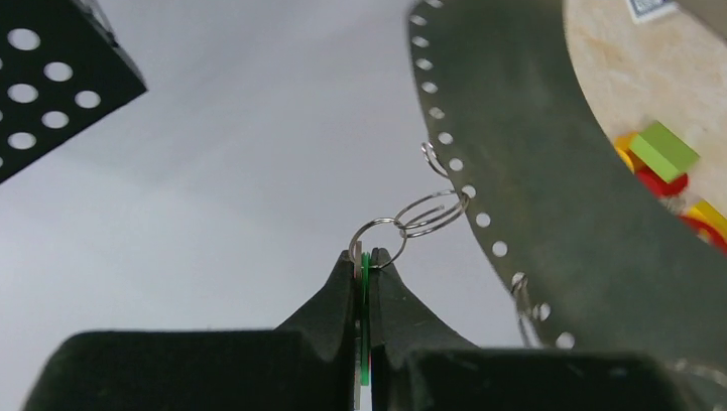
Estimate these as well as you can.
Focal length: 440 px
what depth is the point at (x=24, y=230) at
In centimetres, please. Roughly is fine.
69 centimetres
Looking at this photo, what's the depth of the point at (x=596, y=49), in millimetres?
436 millimetres
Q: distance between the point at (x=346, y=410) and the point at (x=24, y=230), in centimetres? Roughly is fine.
83 centimetres
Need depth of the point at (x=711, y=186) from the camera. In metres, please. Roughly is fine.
0.39 metres
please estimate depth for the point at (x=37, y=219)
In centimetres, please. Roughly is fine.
69 centimetres
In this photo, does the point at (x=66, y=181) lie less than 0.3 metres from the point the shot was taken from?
no
